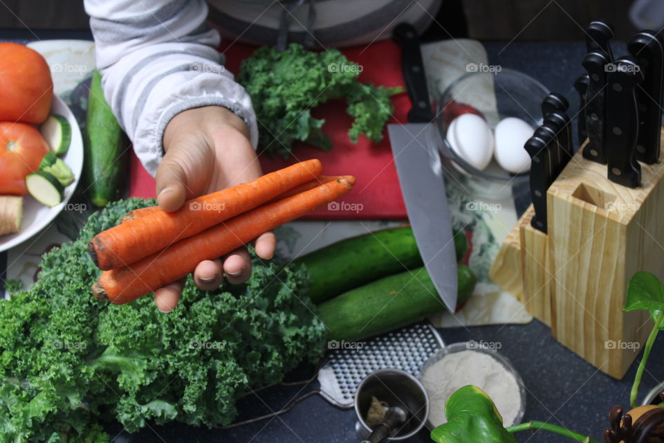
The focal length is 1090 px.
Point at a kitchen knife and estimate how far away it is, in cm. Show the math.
Pixel: (425, 173)
Edges: (402, 23), (449, 310)
Size in the image = √((449 − 402)² + (310 − 23)²) = 291 px
True size ≈ 28.6 cm
Depth = focal length × true size / size in the image = 1090 × 28.6 / 291 = 107.1 cm
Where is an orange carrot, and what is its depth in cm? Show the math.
Pixel: (210, 246)
Edges: (96, 297), (353, 179)
Size in the image = √((353 − 96)² + (297 − 179)²) = 283 px
True size ≈ 24.0 cm
Depth = focal length × true size / size in the image = 1090 × 24.0 / 283 = 92.4 cm
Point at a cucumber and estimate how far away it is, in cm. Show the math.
Pixel: (364, 261)
Edges: (310, 275), (463, 234)
Size in the image = √((463 − 310)² + (275 − 234)²) = 158 px
True size ≈ 15.3 cm
Depth = focal length × true size / size in the image = 1090 × 15.3 / 158 = 105.6 cm
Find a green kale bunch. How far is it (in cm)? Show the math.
Pixel: (308, 91)
Edges: (237, 79), (392, 109)
Size in the image = √((392 − 237)² + (109 − 79)²) = 158 px
True size ≈ 15.8 cm
Depth = focal length × true size / size in the image = 1090 × 15.8 / 158 = 109.0 cm
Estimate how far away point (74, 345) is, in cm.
91.2
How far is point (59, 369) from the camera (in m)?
0.894
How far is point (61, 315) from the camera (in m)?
0.920
